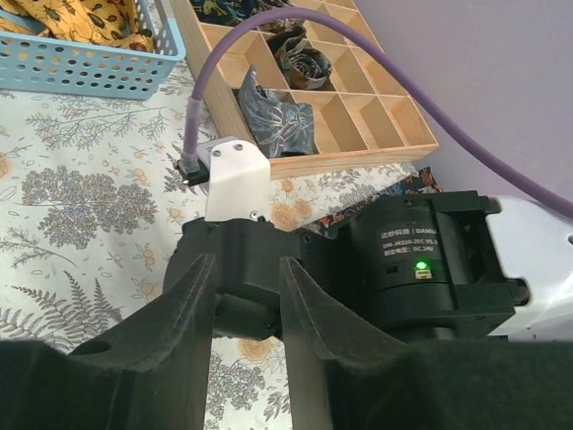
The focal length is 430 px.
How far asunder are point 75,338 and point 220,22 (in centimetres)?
45.2

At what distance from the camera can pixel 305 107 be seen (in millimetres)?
566

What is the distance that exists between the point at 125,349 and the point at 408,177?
2.476ft

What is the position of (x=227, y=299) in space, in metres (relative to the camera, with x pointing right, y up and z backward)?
(-0.029, -0.041, -0.207)

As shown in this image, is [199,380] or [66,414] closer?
[66,414]

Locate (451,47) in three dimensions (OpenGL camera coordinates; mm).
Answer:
(305, 312, -808)

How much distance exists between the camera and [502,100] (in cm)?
76.4

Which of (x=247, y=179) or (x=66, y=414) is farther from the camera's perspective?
(x=247, y=179)

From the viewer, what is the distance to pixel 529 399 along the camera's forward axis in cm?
3.2

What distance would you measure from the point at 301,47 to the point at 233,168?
430 mm

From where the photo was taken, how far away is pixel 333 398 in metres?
0.053

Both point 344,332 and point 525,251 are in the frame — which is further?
point 525,251

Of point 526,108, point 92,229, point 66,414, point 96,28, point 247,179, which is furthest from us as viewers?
point 526,108

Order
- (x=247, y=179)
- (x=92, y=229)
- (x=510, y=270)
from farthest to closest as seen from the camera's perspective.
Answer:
(x=92, y=229) > (x=247, y=179) > (x=510, y=270)

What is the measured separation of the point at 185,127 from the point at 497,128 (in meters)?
0.667

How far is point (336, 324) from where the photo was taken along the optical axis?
8.6cm

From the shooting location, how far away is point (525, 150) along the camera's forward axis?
75.3cm

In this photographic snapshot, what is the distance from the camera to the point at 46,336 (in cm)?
33.7

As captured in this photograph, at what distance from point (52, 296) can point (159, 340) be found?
0.334 metres

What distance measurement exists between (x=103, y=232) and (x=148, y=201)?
0.063m

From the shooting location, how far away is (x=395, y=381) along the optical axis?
0.132ft

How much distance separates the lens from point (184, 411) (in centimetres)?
7.9

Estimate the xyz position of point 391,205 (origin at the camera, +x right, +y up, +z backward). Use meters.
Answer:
(0.054, 0.005, -0.225)
